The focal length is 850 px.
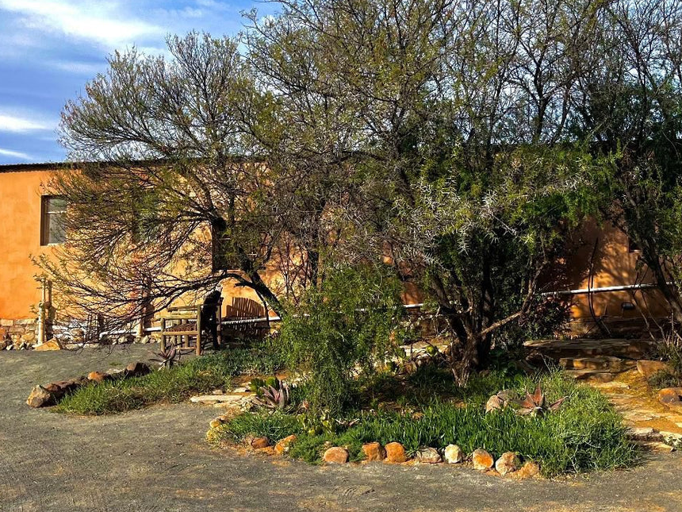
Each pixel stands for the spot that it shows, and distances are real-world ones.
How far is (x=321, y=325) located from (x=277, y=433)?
113cm

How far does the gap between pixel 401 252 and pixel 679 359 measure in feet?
11.9

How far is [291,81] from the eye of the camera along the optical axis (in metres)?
9.61

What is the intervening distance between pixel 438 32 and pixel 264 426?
4652 millimetres

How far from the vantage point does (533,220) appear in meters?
9.56

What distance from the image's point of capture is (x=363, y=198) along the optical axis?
8.94 meters

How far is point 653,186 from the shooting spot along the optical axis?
9924 mm

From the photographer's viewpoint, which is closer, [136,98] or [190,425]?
[190,425]

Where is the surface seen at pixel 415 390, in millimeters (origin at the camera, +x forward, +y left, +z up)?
(9898, -857, -1540)

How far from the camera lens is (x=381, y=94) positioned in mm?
8641

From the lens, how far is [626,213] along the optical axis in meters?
10.3

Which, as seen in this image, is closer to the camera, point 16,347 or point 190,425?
point 190,425

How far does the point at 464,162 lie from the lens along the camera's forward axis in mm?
9282

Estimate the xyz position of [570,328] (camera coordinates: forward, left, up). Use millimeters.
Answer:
(13370, -3554, -1106)

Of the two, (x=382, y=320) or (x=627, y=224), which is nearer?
(x=382, y=320)

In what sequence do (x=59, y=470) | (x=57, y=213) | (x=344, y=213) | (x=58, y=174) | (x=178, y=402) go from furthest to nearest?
(x=57, y=213), (x=58, y=174), (x=178, y=402), (x=344, y=213), (x=59, y=470)

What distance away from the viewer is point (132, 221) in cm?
1159

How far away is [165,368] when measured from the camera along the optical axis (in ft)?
39.8

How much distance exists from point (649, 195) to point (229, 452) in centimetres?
558

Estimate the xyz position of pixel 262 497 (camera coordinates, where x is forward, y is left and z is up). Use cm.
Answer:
(660, 60, -184)

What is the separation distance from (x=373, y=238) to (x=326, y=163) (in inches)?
38.6

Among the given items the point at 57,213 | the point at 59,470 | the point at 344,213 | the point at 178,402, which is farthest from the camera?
the point at 57,213

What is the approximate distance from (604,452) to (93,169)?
27.3 feet
